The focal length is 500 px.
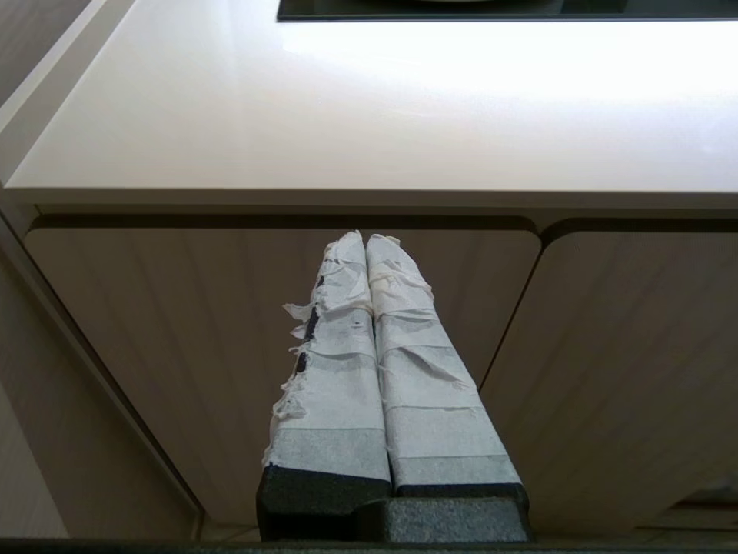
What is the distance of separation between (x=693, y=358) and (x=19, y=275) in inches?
25.34

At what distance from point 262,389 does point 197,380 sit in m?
0.071

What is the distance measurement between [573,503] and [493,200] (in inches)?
28.15

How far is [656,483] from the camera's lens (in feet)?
2.574

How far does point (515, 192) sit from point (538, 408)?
0.320 meters

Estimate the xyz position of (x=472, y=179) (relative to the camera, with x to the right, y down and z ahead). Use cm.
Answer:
(7.2, -6.8, 36.1)

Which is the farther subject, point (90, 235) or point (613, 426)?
point (613, 426)

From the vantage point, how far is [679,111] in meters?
0.427

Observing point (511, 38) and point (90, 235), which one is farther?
point (511, 38)

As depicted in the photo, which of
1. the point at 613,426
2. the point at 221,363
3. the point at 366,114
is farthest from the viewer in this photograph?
the point at 613,426

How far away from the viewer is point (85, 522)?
548mm

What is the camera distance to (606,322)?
46.1 cm

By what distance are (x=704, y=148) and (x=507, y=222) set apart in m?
0.162

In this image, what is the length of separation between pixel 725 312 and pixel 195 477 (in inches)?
28.24

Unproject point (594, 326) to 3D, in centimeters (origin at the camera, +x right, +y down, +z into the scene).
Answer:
(20.0, 4.5, 46.5)

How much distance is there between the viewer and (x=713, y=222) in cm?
38.6

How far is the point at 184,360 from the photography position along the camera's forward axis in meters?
0.493

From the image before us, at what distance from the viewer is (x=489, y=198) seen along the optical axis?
1.179 feet

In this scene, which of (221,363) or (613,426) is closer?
(221,363)

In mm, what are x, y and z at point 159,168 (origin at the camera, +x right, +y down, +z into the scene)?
(-151, -78, 348)

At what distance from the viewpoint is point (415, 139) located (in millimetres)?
386

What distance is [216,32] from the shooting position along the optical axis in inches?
18.96

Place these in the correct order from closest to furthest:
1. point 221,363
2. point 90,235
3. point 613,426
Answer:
point 90,235
point 221,363
point 613,426
